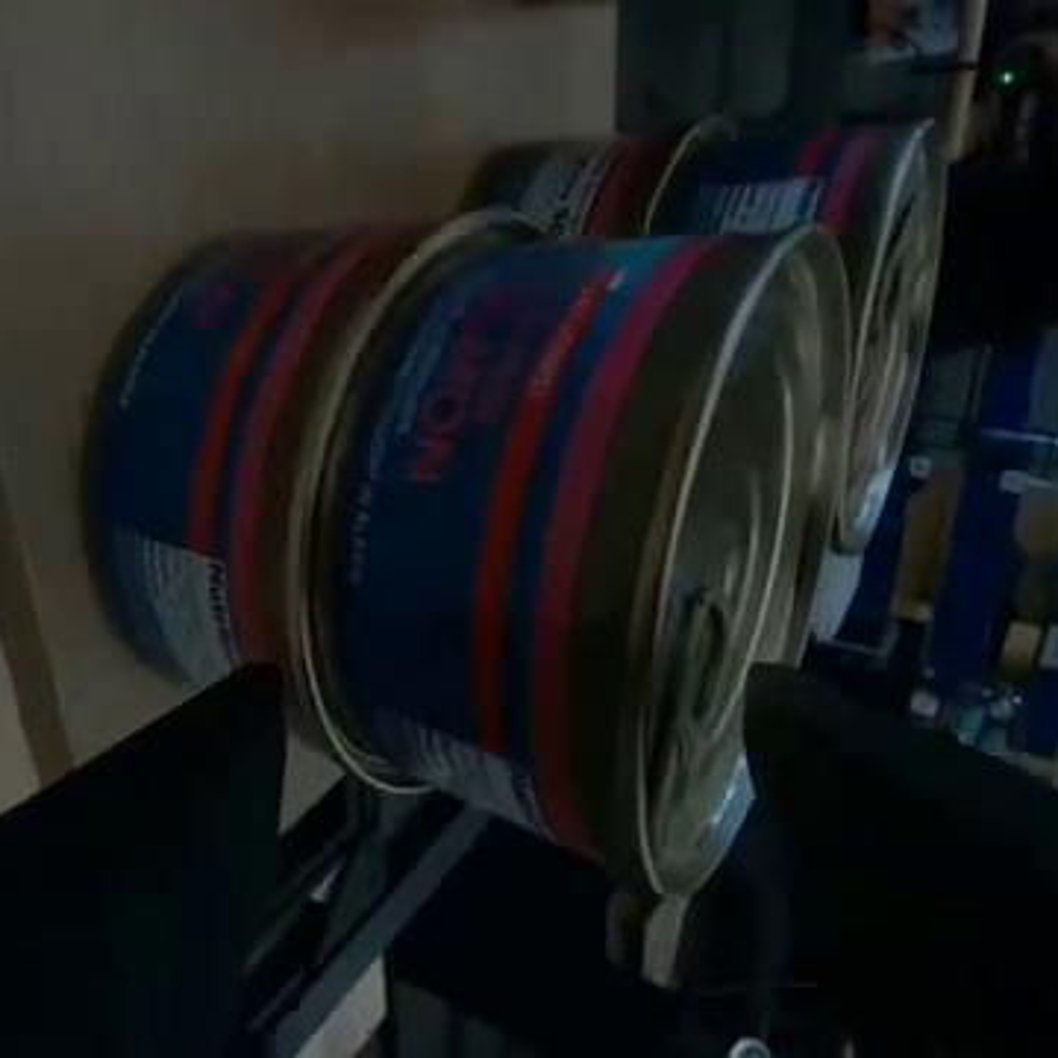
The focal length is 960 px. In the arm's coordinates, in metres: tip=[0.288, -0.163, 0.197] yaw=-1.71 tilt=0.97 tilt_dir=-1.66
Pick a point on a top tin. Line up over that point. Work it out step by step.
Top tin: pixel (609, 504)
Spot straight below the gripper: (515, 696)
Offset right in the image ≈ 0.008 m
Offset up in the image ≈ 0.022 m
Image right, in the arm's axes = (cos(yaw), sin(yaw)) = (cos(-1.71), sin(-1.71)) = (-0.139, -0.990)
Image up, in the arm's axes = (-sin(yaw), cos(yaw)) = (0.990, -0.139)
Move = offset right × image right + offset up × image up = 0.008 × (-0.139, -0.990) + 0.022 × (0.990, -0.139) = (0.021, -0.011) m
New position = tip + move = (0.288, -0.163) + (0.021, -0.011) = (0.309, -0.174) m
Distance to move = √(0.021² + (-0.011)²) = 0.024 m
Lined up already (within 0.02 m)? 0.024 ≥ 0.02, so no
